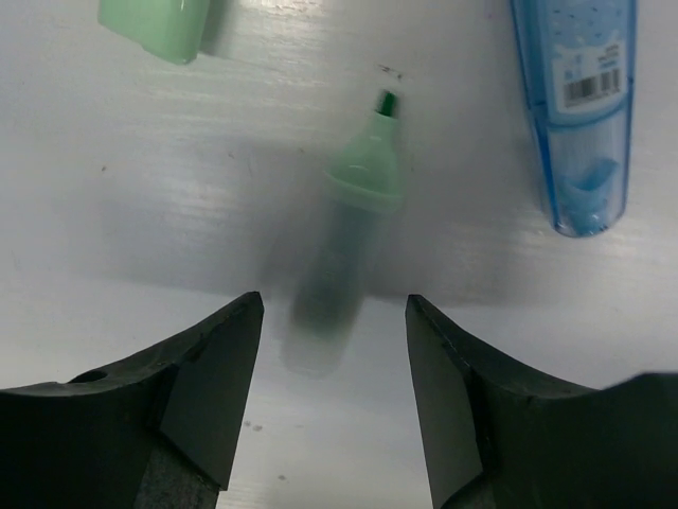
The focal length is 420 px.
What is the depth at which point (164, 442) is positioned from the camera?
0.074 metres

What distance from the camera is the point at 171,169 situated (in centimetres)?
13.1

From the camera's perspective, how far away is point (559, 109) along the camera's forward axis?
10.5 cm

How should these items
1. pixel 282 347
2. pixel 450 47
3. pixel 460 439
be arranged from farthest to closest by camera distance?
pixel 282 347, pixel 450 47, pixel 460 439

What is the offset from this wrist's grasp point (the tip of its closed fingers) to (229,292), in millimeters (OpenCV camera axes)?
(-38, -4, 3)

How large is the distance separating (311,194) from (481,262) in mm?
62

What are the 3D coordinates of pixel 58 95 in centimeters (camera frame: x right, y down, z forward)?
(-8.5, -4.6, 12.1)

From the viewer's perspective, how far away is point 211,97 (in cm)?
12.0

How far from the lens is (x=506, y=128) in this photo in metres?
0.120

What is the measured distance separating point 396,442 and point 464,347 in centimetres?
11.4

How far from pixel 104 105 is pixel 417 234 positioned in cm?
10.4

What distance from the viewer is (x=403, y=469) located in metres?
0.199

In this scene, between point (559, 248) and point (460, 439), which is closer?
point (460, 439)

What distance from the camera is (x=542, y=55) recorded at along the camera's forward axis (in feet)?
0.329

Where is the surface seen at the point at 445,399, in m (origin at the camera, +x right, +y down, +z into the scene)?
(0.021, 0.033, 0.091)

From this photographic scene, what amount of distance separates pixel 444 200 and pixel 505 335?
61 millimetres

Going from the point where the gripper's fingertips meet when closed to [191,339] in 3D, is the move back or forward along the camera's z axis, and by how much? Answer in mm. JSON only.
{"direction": "back", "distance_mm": 49}

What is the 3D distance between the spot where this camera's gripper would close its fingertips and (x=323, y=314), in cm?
0.8

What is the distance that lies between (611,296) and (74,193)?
0.188 m

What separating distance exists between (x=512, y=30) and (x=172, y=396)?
0.386ft

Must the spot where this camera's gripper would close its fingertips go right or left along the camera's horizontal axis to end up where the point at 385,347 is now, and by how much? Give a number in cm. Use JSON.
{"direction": "right", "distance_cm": 2.0}

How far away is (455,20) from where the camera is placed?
107 millimetres

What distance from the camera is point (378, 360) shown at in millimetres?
165

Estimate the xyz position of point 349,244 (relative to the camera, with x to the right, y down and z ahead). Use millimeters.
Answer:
(0, -2, 140)

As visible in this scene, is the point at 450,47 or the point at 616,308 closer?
the point at 450,47

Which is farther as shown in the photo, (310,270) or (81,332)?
(81,332)

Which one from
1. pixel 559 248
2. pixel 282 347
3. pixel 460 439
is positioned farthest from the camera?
pixel 282 347
